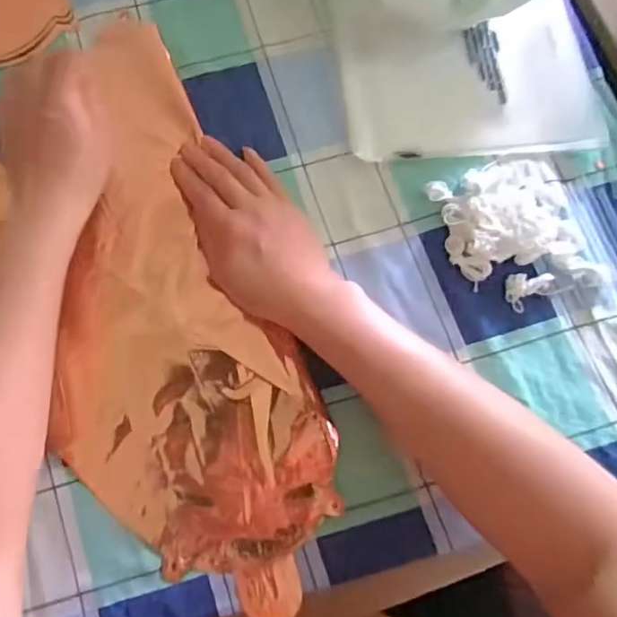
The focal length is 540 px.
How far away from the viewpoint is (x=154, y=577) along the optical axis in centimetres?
37.3

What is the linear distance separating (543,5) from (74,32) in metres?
0.404

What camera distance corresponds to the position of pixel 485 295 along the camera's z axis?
0.440 m

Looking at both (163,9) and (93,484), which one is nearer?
(93,484)

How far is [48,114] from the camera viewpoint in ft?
1.034

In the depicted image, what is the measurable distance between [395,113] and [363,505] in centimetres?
29.5

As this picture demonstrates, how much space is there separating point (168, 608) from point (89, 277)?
0.224 metres

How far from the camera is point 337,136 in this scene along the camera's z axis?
0.433m

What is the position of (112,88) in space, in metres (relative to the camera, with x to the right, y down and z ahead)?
(-0.141, -0.158, 0.353)

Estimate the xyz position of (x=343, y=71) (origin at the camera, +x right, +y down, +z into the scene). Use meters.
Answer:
(0.026, -0.197, 0.438)

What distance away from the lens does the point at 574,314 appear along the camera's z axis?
45.4cm

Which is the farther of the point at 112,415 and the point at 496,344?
the point at 496,344

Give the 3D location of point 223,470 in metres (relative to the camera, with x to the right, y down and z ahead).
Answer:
(-0.064, 0.110, 0.391)

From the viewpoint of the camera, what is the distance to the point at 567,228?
456 millimetres

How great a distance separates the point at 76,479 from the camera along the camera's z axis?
1.223ft

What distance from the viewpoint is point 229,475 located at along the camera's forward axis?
0.390 meters

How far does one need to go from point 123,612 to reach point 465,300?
1.046 feet

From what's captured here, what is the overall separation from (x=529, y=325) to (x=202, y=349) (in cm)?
24.1

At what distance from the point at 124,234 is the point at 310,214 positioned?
14.5 centimetres

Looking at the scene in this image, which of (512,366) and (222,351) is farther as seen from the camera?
(512,366)

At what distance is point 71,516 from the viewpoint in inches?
14.52
